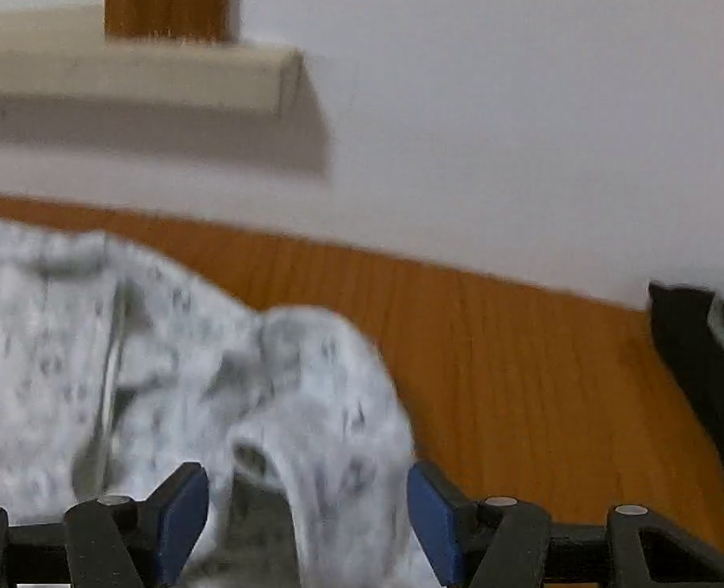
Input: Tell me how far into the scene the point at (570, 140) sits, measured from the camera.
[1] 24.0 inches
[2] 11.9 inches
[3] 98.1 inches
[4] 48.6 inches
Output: 2
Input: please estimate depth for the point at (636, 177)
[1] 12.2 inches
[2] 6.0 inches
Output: 1
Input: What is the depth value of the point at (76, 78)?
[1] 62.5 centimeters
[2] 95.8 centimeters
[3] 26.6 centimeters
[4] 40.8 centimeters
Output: 3
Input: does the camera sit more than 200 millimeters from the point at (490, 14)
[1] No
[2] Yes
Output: 2
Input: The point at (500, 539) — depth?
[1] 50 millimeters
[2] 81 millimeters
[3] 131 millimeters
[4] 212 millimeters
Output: 2
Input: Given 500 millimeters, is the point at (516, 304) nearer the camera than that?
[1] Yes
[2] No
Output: 1
